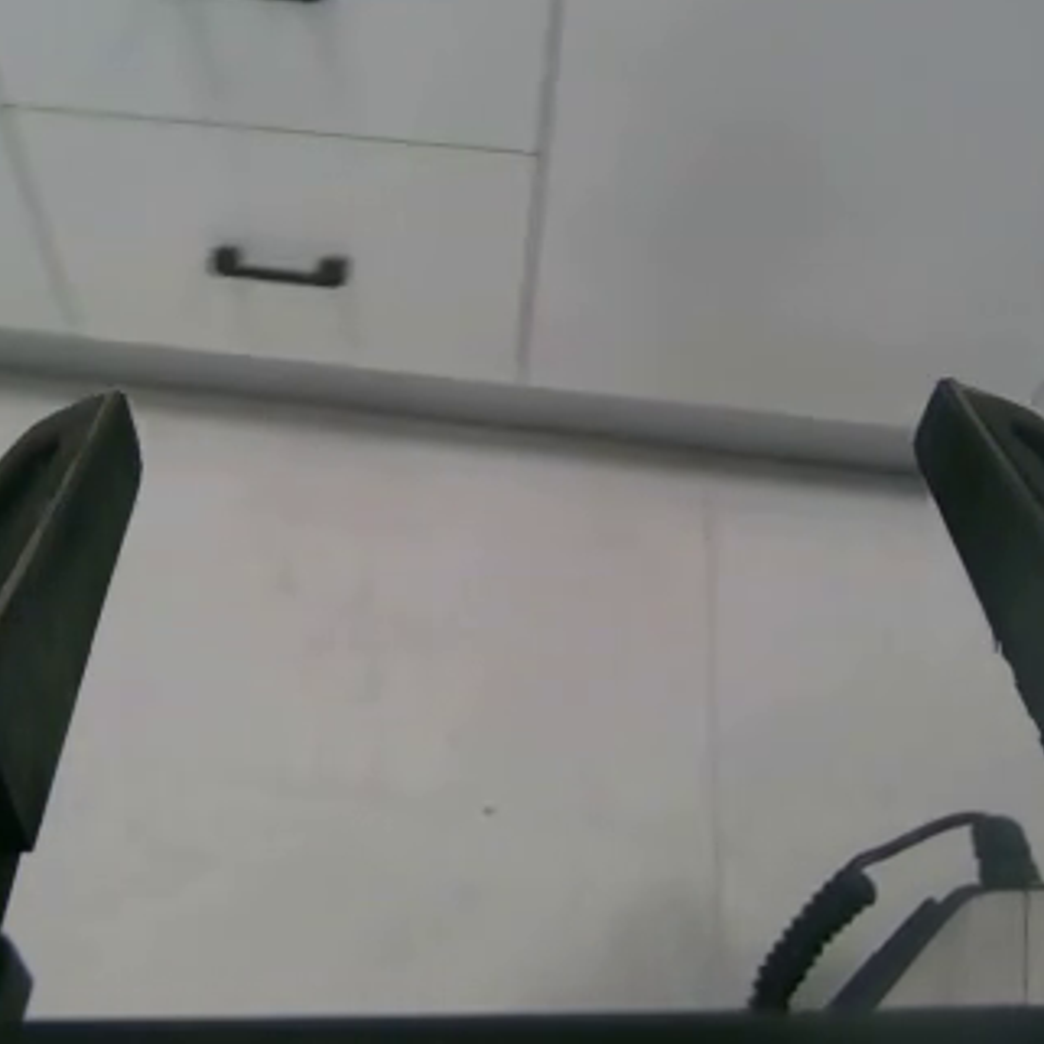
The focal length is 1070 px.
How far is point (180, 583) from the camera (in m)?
0.863
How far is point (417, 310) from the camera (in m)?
0.818
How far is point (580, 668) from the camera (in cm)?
82.8
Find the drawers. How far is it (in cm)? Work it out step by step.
Pixel: (284, 200)
Edges: (56, 224), (523, 268)
Size in the image = sqrt((523 - 56)^2 + (268 - 224)^2) = 469 px
Physical size ≈ 35.4 cm
Depth = focal length * physical size / size in the image = 1070 * 35.4 / 469 = 80.8 cm
